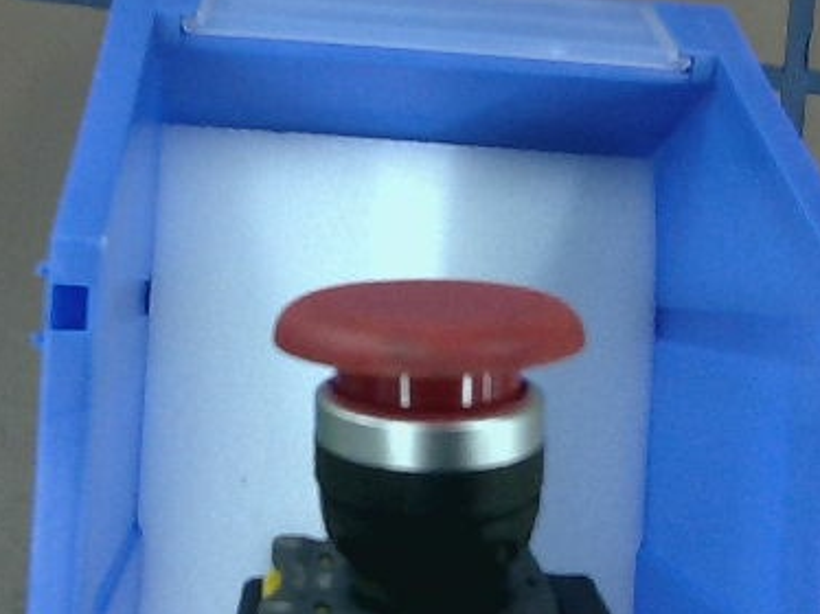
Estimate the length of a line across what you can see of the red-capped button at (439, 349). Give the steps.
Real size ≈ 4.3 cm
Opposite edges: (283, 349), (579, 349)
Size in pixels = 579 − 283 = 296 px
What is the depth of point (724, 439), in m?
0.304
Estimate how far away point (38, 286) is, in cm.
36.6
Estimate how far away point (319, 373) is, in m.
0.342
